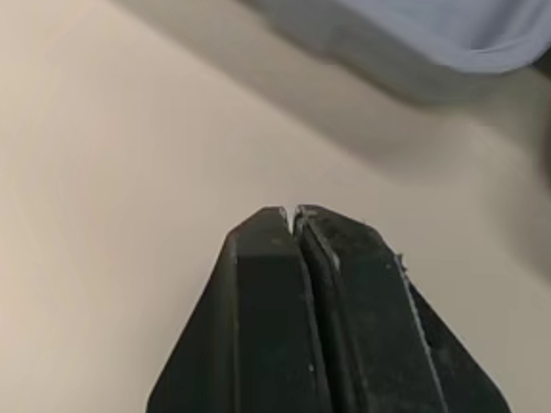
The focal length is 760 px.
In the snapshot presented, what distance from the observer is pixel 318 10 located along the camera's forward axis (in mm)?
115

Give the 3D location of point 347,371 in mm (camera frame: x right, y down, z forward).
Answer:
(6, 14, 65)

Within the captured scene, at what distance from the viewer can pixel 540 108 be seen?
0.135 meters

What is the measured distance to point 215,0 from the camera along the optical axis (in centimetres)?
13.2

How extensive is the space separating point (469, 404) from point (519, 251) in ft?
0.216

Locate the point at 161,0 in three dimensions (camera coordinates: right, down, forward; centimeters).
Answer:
(-2.0, -3.6, 13.1)

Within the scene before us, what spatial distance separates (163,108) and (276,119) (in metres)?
0.019

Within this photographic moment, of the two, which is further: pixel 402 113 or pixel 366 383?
pixel 402 113

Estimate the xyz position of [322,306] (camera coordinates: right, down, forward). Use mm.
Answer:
(4, 10, 73)

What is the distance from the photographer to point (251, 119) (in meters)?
0.127

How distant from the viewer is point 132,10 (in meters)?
0.129

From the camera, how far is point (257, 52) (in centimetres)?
13.1

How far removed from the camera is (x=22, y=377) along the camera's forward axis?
0.367 feet

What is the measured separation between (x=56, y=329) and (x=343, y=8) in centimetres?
6.5

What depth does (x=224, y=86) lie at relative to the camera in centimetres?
12.8

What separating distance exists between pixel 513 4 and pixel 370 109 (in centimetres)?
3.0

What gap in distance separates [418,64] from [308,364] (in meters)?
0.061

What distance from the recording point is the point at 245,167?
125 mm
